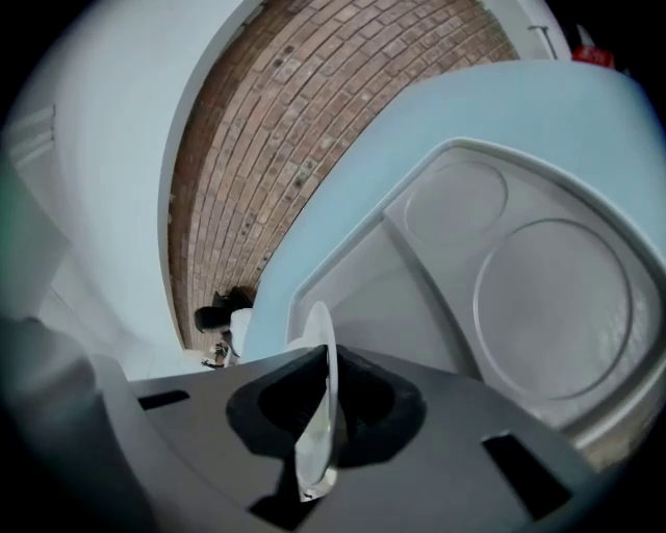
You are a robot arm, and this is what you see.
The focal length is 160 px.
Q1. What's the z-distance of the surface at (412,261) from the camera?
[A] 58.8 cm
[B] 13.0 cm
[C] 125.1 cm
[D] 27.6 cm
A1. B

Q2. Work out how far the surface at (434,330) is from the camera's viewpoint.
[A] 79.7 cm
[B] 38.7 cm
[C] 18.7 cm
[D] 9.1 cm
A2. D

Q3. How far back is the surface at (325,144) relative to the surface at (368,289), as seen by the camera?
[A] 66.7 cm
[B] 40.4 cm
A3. B

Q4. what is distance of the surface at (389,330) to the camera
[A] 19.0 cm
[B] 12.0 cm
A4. B

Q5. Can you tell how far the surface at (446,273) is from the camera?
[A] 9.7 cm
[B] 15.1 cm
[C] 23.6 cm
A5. A

